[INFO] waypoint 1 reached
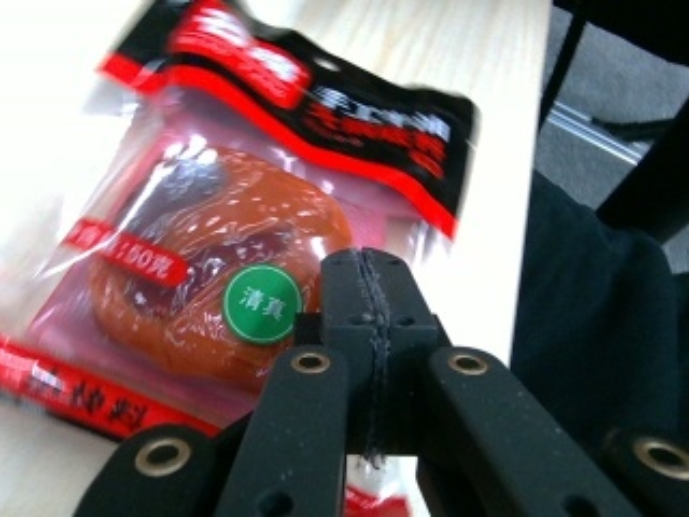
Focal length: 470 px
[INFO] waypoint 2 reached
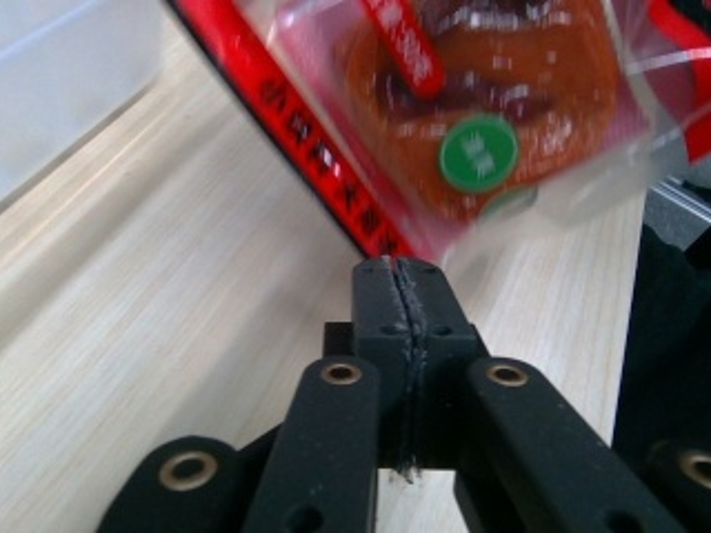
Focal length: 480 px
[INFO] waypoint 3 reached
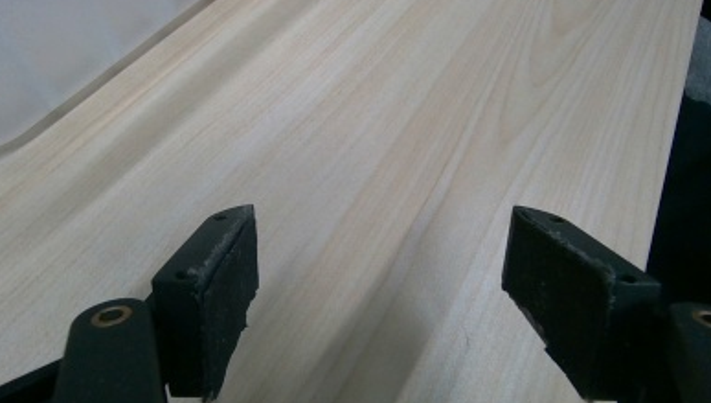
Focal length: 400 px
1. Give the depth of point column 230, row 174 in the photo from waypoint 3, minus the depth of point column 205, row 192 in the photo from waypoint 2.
-3 centimetres
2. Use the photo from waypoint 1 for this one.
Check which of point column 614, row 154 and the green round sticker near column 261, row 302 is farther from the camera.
point column 614, row 154
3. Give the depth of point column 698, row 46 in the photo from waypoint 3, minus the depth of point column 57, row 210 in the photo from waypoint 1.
126 centimetres
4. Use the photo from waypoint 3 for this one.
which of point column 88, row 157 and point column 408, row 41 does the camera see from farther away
point column 408, row 41
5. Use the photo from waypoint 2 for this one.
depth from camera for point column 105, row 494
12 centimetres
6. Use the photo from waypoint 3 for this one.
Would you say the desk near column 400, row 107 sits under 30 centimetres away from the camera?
yes
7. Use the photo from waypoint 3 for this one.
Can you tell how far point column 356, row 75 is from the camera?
17 centimetres
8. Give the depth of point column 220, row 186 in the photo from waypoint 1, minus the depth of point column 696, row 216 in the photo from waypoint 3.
-11 centimetres
